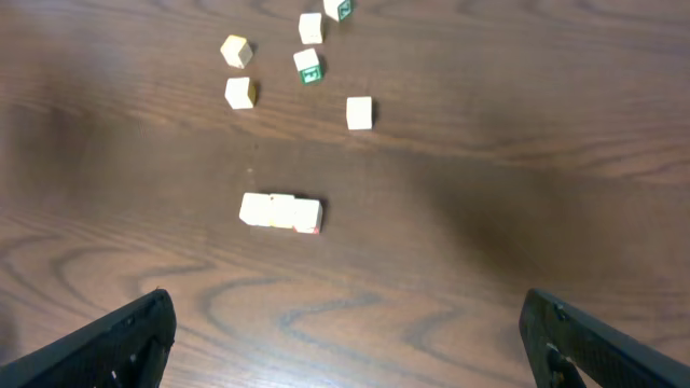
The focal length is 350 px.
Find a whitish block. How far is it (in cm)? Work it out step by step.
Location: (235, 50)
Endpoints: (228, 63), (245, 39)
Size in the image = sqrt((245 - 228)^2 + (63 - 39)^2) = 29 px
Actual size ≈ 4.2 cm
Distance = focal length * actual size / size in the image = 350 * 4.2 / 29 = 50.7 cm
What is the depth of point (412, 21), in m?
0.520
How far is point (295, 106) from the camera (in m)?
0.484
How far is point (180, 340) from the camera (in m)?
0.383
